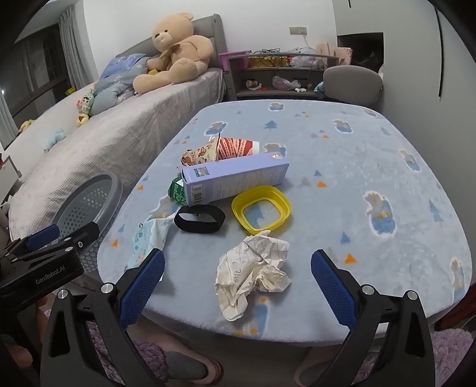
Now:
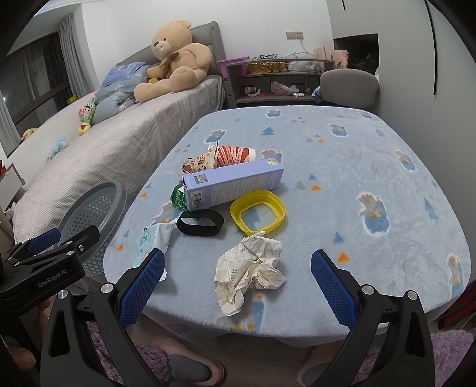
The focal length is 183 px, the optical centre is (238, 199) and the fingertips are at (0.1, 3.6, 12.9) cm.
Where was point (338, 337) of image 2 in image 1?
[341, 341]
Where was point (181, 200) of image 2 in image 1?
[179, 194]
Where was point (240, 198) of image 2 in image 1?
[243, 193]
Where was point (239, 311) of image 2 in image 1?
[242, 315]
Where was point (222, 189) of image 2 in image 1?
[224, 184]
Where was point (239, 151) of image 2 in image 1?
[242, 144]
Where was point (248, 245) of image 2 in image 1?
[253, 244]
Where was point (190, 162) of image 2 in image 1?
[190, 153]
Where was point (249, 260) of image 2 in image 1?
[253, 261]
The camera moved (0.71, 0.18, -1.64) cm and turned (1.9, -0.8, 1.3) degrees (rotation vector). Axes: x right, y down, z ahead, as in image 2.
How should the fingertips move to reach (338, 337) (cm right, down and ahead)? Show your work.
Match in image 1: (341, 341)
Lens distortion: too large to triangulate
Depth: about 13.3 cm
Right of the camera: about 10.9 cm
Down from the camera: about 15.0 cm
Offset = (right, down, depth) - fingertips = (10.9, 15.0, 13.3) - (0.1, 3.6, 12.9) = (10.8, 11.4, 0.4) cm
Would closing now pinch that exact spot? no
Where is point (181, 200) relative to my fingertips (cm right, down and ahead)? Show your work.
Match in image 1: (179, 194)
Lens distortion: small
Corrected for the turn = (179, 194) rotated by (-1.9, 0.8, -1.3) degrees = (182, 201)
Disparity in x = 182 - 181 = 1 px, too small to triangulate
Depth: about 29.6 cm
Right of the camera: about -9.6 cm
Down from the camera: about 0.2 cm
Offset = (right, down, depth) - fingertips = (-9.6, 0.2, 29.6) - (0.1, 3.6, 12.9) = (-9.7, -3.4, 16.7) cm
Would closing now pinch that exact spot? no
